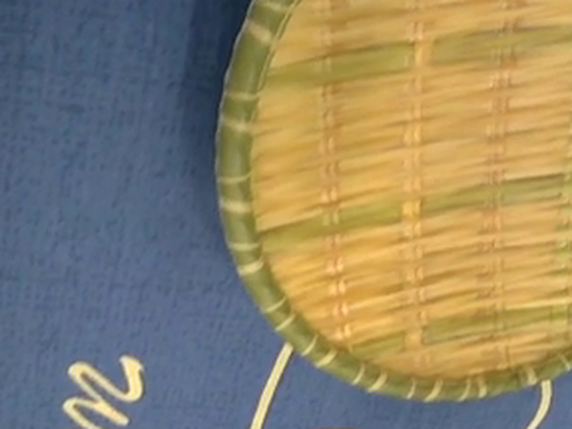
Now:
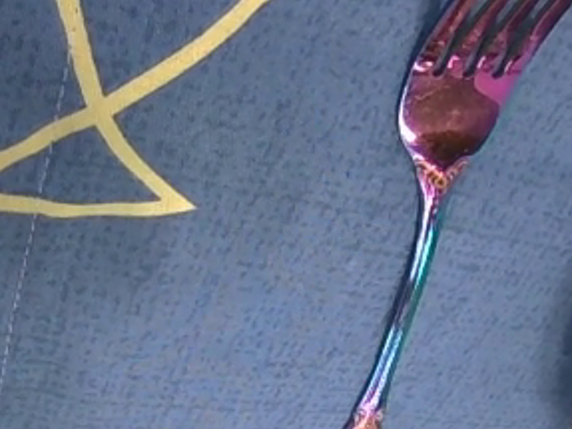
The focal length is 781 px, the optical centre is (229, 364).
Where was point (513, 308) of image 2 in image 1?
[142, 152]
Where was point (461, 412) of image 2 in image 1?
[144, 275]
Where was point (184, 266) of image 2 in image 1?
out of view
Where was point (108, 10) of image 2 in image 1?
out of view
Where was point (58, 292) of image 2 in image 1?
out of view
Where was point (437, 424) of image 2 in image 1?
[124, 290]
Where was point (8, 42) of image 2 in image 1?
out of view
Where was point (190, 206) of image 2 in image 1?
out of view
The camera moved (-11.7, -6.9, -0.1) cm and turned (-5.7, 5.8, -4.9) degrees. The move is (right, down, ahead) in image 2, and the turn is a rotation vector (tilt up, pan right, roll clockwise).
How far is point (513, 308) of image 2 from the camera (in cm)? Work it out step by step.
Same point in image 1: (142, 152)
Lens distortion: small
With the camera's turn undone = (142, 152) rotated by (5.7, -5.8, 4.9) degrees = (79, 51)
Parallax in x = 79 - 513 = -434 px
Pixels from centre = 79 - 229 = -150 px
Depth = (focal length × move right - pixels from centre × move ahead) / parallax = (781 × (-11.7) - (-150) × (-0.1)) / (-434) = (-9137.7 - 15) / (-434) = -9152.7 / (-434) = 21.1 cm
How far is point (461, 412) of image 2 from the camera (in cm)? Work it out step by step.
Same point in image 1: (144, 275)
Lens distortion: small
With the camera's turn undone = (144, 275) rotated by (5.7, -5.8, 4.9) degrees = (72, 182)
Parallax in x = 72 - 461 = -389 px
Pixels from centre = 72 - 229 = -157 px
Depth = (focal length × move right - pixels from centre × move ahead) / parallax = (781 × (-11.7) - (-157) × (-0.1)) / (-389) = (-9137.7 - 15.7) / (-389) = -9153.4 / (-389) = 23.5 cm
